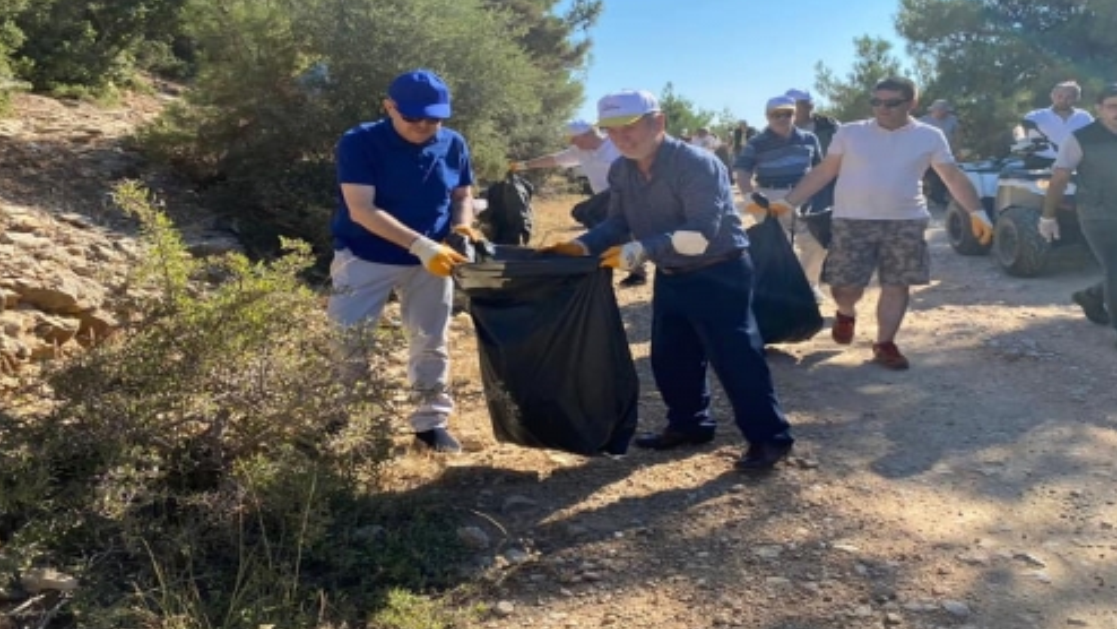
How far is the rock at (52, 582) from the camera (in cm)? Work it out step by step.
Edges: (20, 580), (78, 581)
Real size ~ 15.7 cm
Size in pixels = sqrt((78 - 20)**2 + (581 - 580)**2) = 58 px
Focal length ~ 930 px
Distance from the camera = focal length * real size / size in pixels = 930 * 15.7 / 58 = 251.7 cm
